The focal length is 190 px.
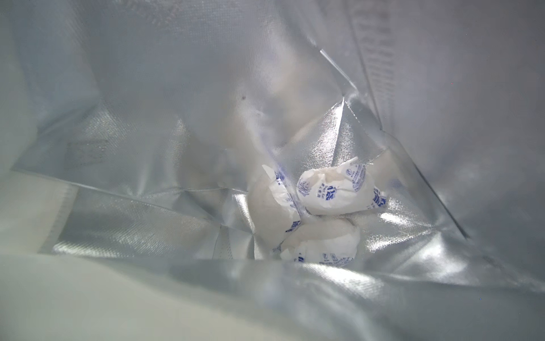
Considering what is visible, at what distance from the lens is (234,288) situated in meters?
0.084

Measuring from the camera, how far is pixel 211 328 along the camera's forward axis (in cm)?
6.3

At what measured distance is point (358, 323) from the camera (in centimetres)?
13.0

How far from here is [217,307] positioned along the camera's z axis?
70 mm

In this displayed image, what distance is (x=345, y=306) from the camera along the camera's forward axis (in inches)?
5.50
